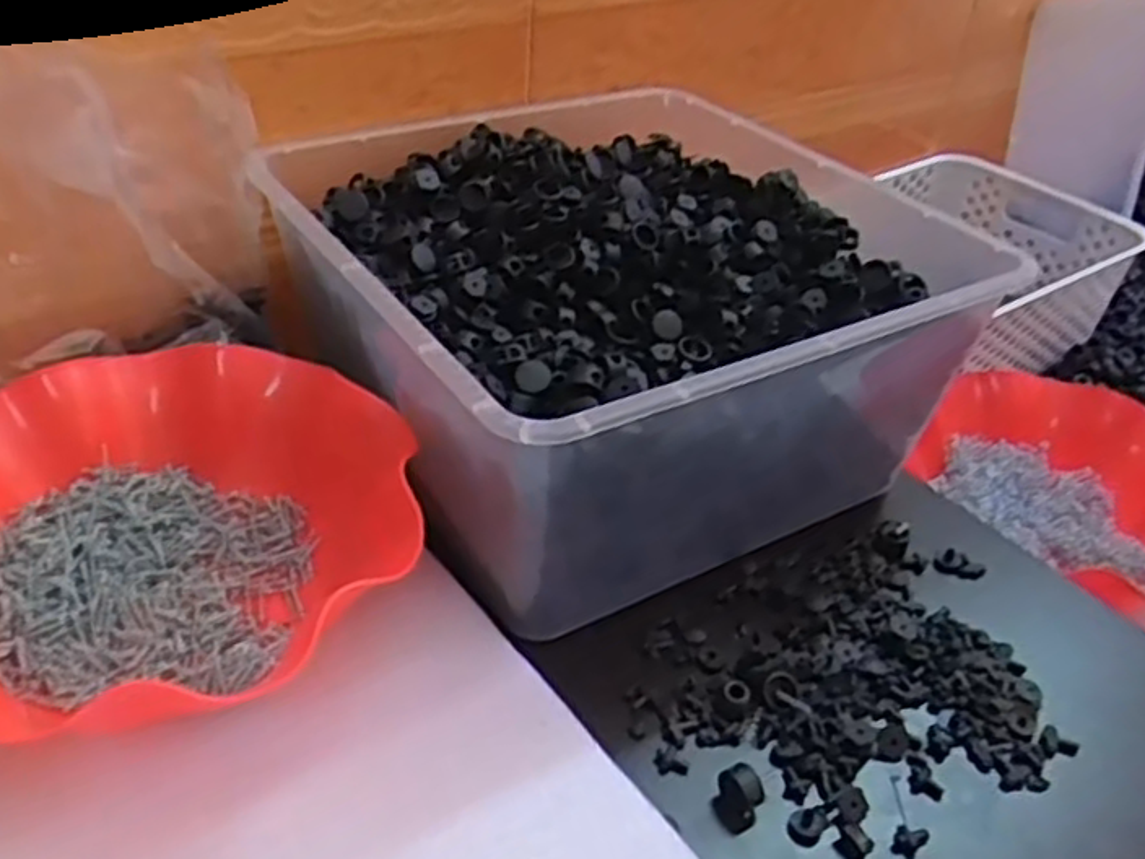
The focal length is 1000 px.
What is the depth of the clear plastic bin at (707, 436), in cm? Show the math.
Edge pixels: (290, 274), (1036, 274)
True size ≈ 39.9 cm
Size in pixels = 1036 - 290 = 746 px
Depth = focal length · true size / size in pixels = 1000 · 39.9 / 746 = 53.5 cm
